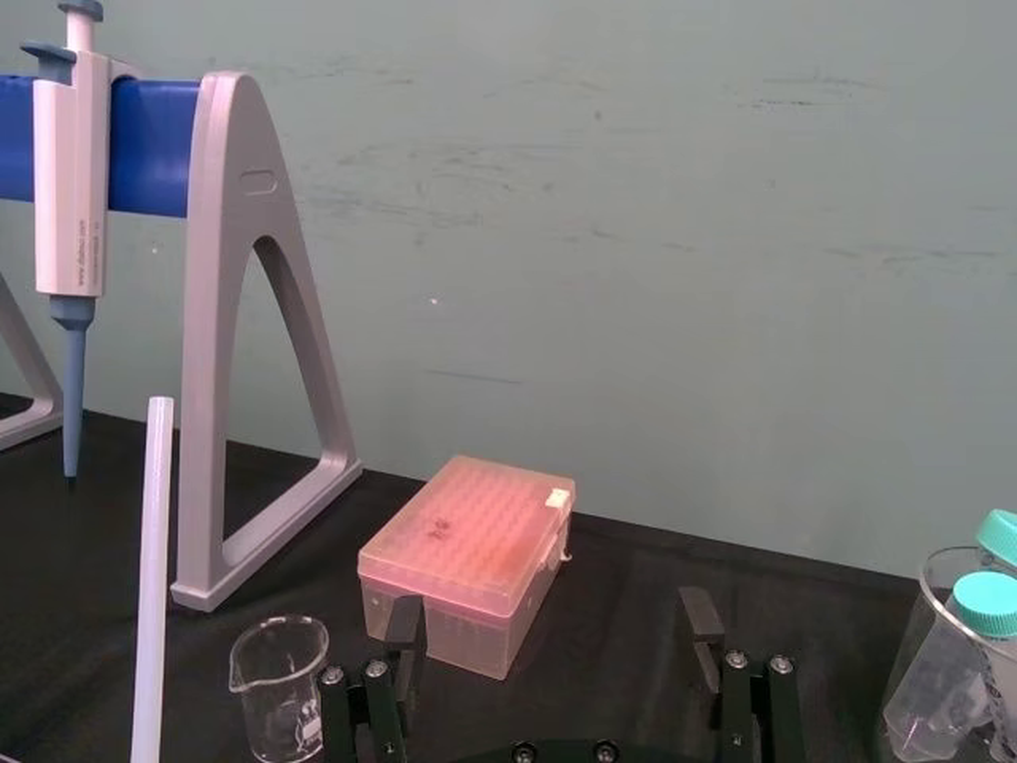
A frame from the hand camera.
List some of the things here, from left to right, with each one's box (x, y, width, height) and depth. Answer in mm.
pipette stand: [0, 273, 62, 178], 520 mm
white micropipette: [24, 0, 89, 486], 299 mm
white plastic rod: [130, 397, 43, 366], 176 mm
pipette stand: [172, 73, 190, 537], 317 mm
small glass beaker: [229, 615, 100, 148], 277 mm
pink pipette tip box: [358, 456, 217, 223], 325 mm
small glass beaker: [876, 547, 136, 216], 245 mm

